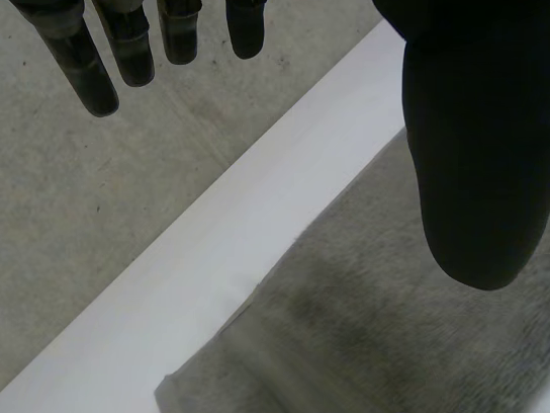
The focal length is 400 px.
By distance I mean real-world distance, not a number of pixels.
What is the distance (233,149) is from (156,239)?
20.7 cm

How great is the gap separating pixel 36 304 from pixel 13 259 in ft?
0.250

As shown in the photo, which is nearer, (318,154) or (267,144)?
(318,154)

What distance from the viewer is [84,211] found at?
600 millimetres

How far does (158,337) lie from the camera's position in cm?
43.9

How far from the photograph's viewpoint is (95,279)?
617mm

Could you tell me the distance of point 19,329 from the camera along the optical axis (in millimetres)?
572

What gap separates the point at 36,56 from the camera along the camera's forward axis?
1.799ft

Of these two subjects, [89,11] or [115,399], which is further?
[89,11]

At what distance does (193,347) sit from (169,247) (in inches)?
9.43

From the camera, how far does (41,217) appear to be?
22.52 inches

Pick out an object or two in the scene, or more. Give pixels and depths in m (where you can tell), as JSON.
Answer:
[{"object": "cloth", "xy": [390, 367]}, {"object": "concrete floor", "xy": [36, 216], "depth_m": 0.568}]

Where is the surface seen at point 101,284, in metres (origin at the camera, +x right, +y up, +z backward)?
(-0.277, -0.126, -0.622)

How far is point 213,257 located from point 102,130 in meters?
0.281

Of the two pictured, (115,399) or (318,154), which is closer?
(115,399)

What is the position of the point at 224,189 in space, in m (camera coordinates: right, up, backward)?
(-0.081, 0.027, -0.641)

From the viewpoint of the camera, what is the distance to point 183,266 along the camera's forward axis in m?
0.528

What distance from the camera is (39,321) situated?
58.5cm
